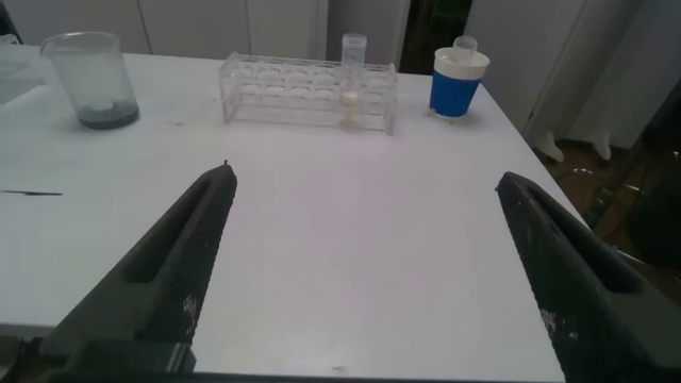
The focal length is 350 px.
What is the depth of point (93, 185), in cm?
36.7
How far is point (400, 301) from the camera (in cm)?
28.4
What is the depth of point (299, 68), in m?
0.506
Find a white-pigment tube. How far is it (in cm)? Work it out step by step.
Pixel: (353, 78)
Endpoints: (349, 129), (355, 34)
Size in the image = √((355 - 349)² + (129 - 34)²) = 95 px
Real size ≈ 12.3 cm
Depth = focal length × real size / size in the image = 350 × 12.3 / 95 = 45.3 cm
